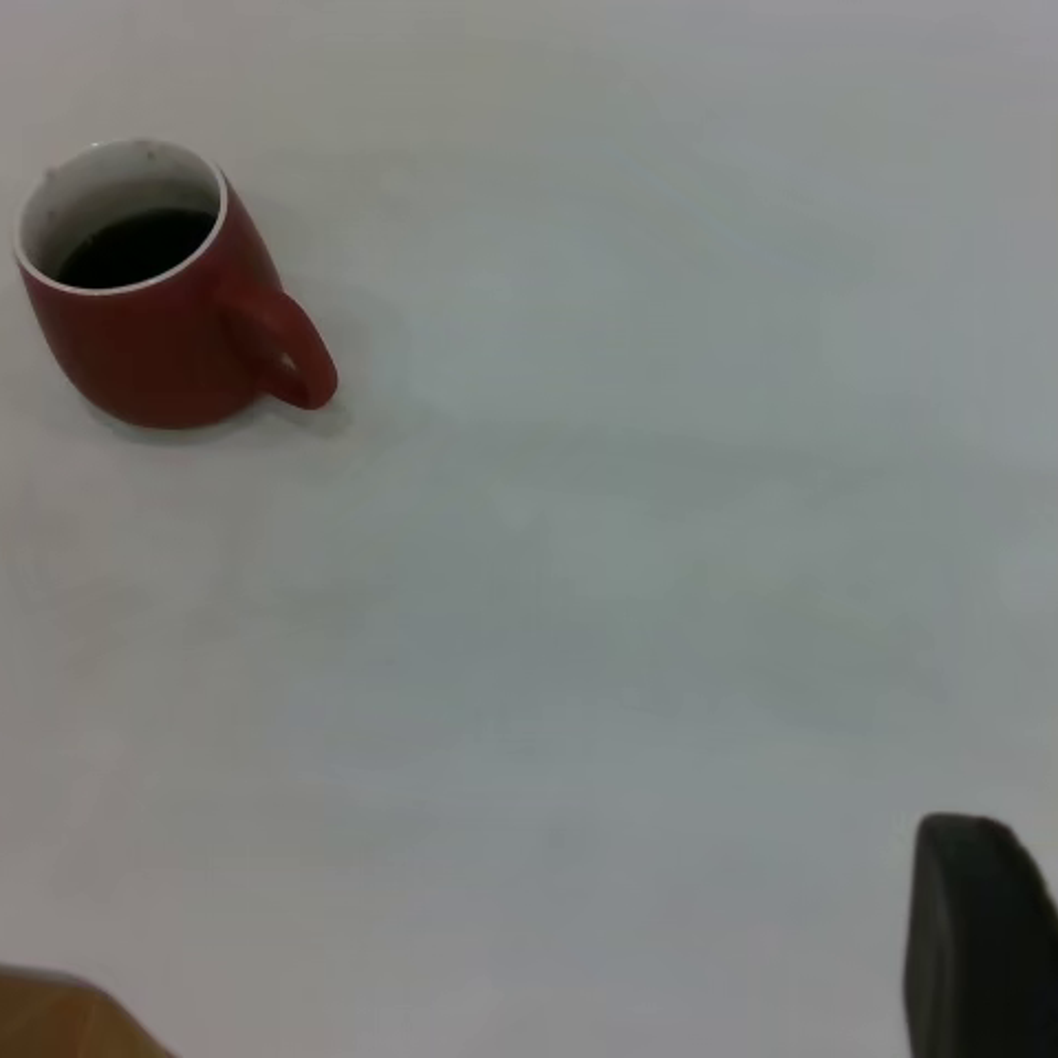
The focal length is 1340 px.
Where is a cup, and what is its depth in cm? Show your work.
Pixel: (146, 355)
Endpoints: (58, 363), (263, 242)
Apparent size = sqrt((263 - 58)^2 + (363 - 242)^2) = 238 px
Actual size ≈ 9.6 cm
Depth = focal length * actual size / apparent size = 1340 * 9.6 / 238 = 54.1 cm
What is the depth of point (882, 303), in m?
0.618
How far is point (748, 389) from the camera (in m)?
0.594
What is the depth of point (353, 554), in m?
0.552
